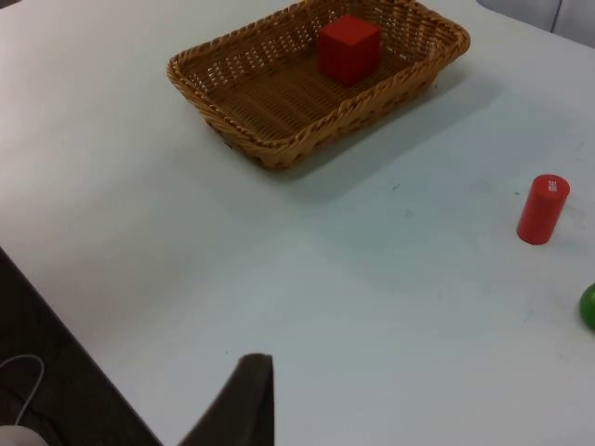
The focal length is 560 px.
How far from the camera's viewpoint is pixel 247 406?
90 millimetres

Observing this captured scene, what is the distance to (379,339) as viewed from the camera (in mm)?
432

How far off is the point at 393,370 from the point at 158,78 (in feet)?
1.498

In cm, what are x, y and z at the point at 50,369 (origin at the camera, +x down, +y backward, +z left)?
(27.4, -119.9, 51.5)

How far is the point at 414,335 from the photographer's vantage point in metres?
0.433

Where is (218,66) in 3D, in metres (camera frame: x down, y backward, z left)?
(-0.186, -0.612, 0.085)

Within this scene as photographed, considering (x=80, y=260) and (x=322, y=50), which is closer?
(x=80, y=260)

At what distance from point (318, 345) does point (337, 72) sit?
330 mm

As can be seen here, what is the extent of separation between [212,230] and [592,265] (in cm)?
32.5

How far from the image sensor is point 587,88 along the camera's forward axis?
637 millimetres

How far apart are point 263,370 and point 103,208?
18.52 inches

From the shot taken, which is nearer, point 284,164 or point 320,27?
point 284,164

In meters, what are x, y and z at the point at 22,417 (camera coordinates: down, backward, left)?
(0.355, -1.131, 0.541)

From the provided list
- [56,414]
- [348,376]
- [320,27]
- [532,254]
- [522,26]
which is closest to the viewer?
[348,376]

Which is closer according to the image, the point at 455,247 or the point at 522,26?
the point at 455,247

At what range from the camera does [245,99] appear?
0.621m

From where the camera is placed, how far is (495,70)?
66.6 cm

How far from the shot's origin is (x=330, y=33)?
0.605 meters

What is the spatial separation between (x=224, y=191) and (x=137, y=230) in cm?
9.0

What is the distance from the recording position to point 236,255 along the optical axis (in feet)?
1.620

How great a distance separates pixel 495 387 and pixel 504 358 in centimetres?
2.6

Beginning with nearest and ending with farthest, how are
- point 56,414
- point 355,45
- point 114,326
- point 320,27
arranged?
point 114,326, point 355,45, point 320,27, point 56,414

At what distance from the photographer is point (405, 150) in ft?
1.897
